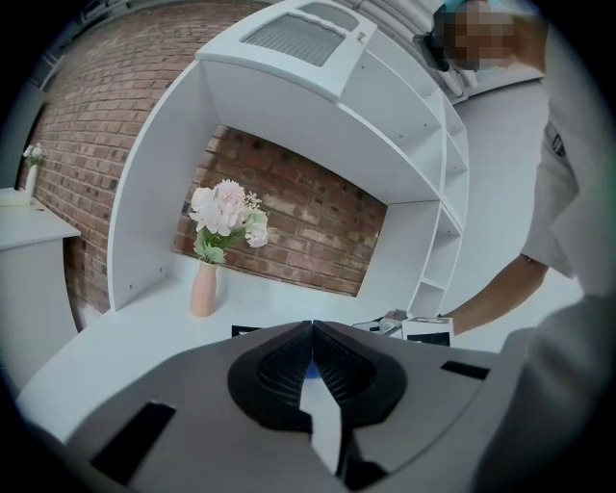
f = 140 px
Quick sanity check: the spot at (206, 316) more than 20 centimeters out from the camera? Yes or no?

Yes.

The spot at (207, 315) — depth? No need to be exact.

28 centimeters.

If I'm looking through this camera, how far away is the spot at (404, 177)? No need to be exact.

35 centimeters.

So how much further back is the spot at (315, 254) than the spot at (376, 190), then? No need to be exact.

10 centimeters.

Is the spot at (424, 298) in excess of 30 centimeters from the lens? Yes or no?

Yes.

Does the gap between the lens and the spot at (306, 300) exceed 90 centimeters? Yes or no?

No.

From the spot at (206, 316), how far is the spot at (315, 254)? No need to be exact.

42 centimeters.

